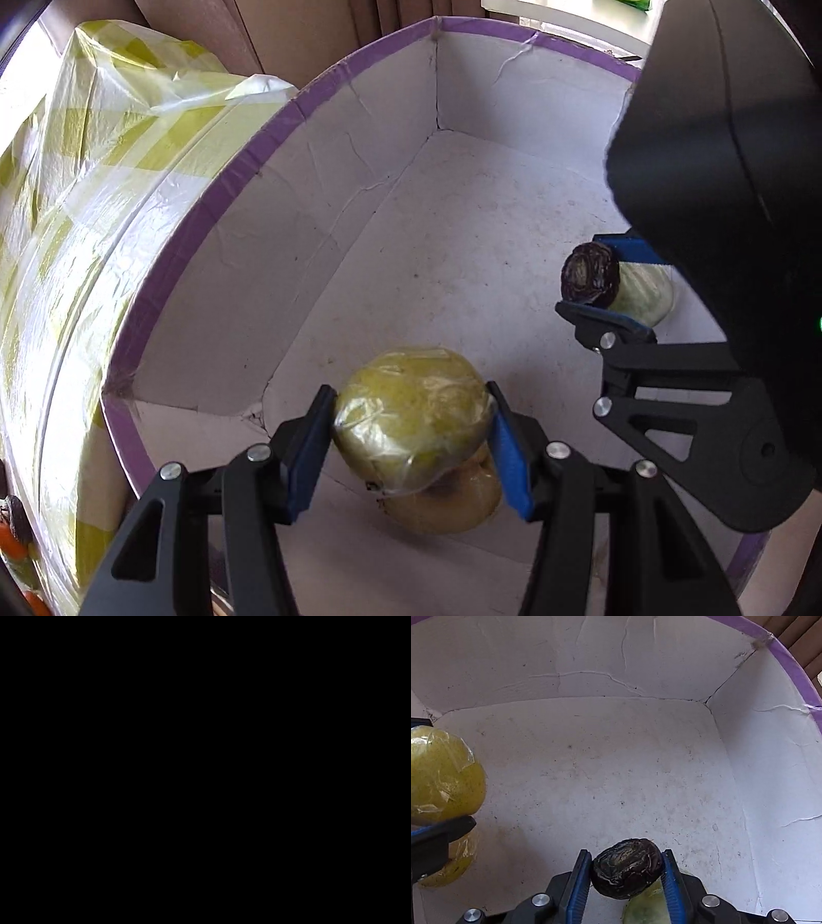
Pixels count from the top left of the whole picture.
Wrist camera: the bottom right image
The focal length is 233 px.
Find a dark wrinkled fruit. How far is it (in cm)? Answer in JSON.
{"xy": [626, 869], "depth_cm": 10.3}
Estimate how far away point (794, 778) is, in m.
0.16
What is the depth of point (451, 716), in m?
0.15
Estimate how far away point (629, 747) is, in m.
0.19
